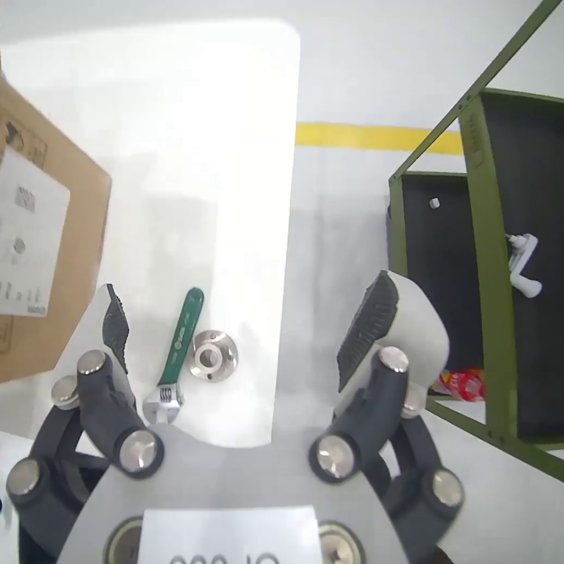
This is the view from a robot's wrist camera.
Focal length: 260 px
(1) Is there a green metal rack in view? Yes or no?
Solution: yes
